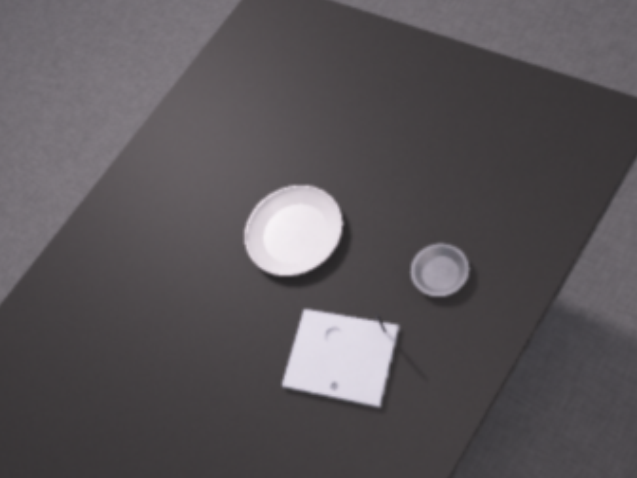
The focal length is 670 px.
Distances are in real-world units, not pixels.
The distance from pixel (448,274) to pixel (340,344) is 177 millimeters.
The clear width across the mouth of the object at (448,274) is 70 millimeters.
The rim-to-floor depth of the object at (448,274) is 10 millimeters.
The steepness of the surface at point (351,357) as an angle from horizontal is 0 deg.
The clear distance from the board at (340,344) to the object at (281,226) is 54 millimeters.
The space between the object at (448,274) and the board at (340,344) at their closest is 56 millimeters.
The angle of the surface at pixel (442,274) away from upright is 90 deg.
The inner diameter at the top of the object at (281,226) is 145 millimeters.
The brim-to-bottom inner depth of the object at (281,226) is 13 millimeters.
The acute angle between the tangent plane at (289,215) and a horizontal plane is 2 deg.
